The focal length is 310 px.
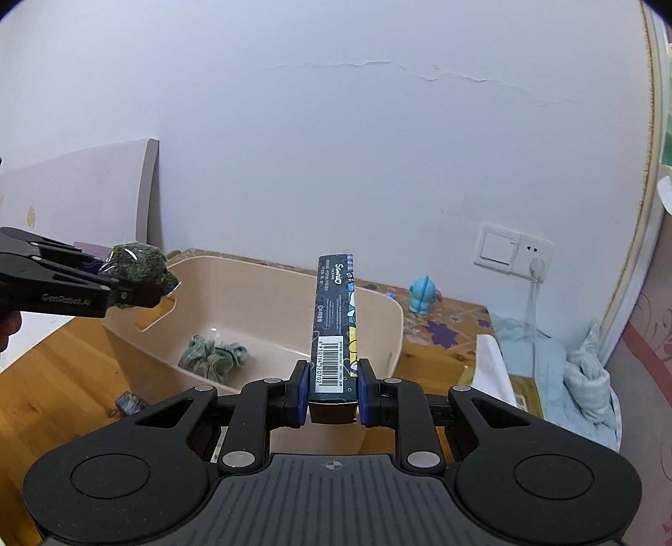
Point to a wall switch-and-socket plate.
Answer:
(513, 250)

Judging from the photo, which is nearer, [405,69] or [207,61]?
[405,69]

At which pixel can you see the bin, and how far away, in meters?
(395, 311), 0.343 meters

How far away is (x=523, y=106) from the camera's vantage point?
1.457 ft

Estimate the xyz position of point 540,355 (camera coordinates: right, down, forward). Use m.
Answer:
(0.387, 0.109, 0.498)

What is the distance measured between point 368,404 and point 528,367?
0.523 metres

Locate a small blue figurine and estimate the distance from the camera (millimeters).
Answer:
(422,294), 555 millimeters

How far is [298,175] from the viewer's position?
0.618 m

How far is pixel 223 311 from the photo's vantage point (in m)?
0.439

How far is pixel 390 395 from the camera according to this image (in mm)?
97

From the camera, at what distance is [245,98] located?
56.1cm

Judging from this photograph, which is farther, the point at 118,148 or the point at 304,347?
the point at 118,148

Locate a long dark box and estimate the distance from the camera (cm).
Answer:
(336, 319), 14.2 cm

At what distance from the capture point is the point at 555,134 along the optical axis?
0.447 metres

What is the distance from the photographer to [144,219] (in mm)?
685

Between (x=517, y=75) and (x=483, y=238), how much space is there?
357 millimetres

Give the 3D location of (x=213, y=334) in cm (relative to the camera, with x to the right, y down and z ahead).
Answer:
(-18.5, 5.5, 44.2)

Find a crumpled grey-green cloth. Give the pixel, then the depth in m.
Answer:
(212, 355), 0.346 m

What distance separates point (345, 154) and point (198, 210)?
1.289ft

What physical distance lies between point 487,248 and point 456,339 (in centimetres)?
21.6

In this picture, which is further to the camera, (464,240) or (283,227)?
(283,227)

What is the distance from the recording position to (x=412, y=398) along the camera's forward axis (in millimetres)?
85
